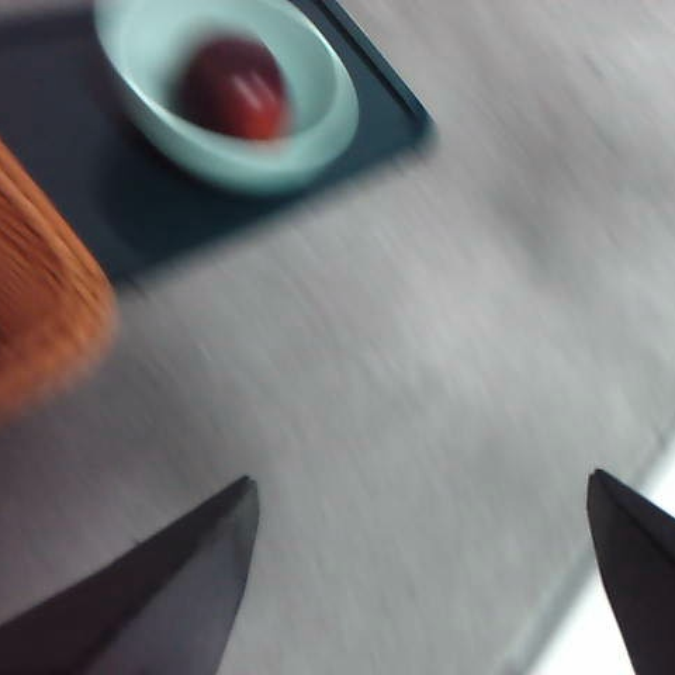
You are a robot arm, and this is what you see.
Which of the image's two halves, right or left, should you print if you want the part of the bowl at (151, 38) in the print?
left
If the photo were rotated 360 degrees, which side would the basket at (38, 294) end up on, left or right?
left
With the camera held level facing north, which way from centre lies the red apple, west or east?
west
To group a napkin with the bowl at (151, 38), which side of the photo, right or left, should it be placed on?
left
